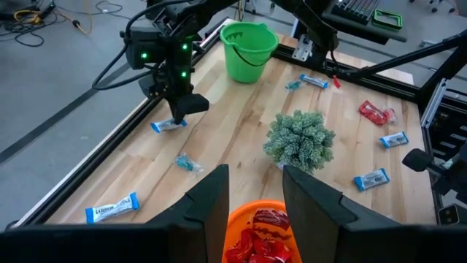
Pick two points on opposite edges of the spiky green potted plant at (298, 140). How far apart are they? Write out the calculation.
True span ≈ 13.2 cm
Endpoints: (269, 138), (332, 144)
Span in pixels = √((332 - 269)² + (144 - 138)²) = 63 px
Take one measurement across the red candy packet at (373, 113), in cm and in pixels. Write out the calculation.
True span ≈ 8.5 cm
Endpoints: (361, 104), (385, 122)
Span in pixels = √((385 - 361)² + (122 - 104)²) = 30 px
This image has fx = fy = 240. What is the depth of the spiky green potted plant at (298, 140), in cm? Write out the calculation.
Depth = focal length · true span / span in pixels = 240 · 13.2 / 63 = 50.3 cm
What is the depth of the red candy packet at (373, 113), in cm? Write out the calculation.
Depth = focal length · true span / span in pixels = 240 · 8.5 / 30 = 68.0 cm
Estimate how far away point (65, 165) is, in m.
1.40
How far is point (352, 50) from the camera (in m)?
2.46
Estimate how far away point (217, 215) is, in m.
0.07
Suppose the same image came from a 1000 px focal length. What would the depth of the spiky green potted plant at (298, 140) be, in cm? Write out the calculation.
Depth = focal length · true span / span in pixels = 1000 · 13.2 / 63 = 209.5 cm
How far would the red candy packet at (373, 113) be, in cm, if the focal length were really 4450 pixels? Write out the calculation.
Depth = focal length · true span / span in pixels = 4450 · 8.5 / 30 = 1260.8 cm
